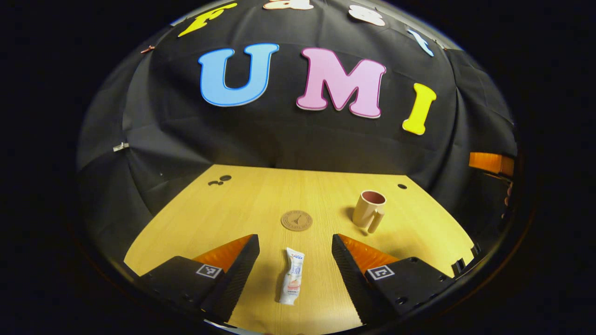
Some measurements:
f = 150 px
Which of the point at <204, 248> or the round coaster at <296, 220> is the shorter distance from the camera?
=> The point at <204, 248> is closest.
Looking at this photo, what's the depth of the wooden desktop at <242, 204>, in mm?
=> Roughly 437 mm from the viewpoint.
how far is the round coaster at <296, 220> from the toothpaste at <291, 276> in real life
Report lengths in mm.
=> They're about 198 mm apart.
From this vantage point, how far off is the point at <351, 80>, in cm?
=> The point at <351, 80> sits about 43.9 cm away.
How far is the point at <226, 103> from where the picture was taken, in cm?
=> Depth: 46.0 cm.
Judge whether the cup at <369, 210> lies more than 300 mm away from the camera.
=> Yes
